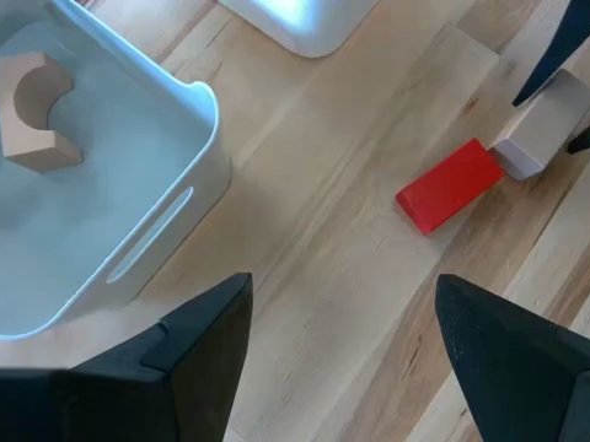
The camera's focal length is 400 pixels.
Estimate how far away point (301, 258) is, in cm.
24.8
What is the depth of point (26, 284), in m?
0.225
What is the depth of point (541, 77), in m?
0.233
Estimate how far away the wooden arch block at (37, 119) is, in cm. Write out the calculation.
Physical span ≈ 7.1 cm
Endpoints: (30, 52), (43, 171)
Apparent span = √((43 − 30)² + (171 − 52)²) = 120 px
Depth = focal length × physical span / apparent span = 400 × 7.1 / 120 = 23.7 cm
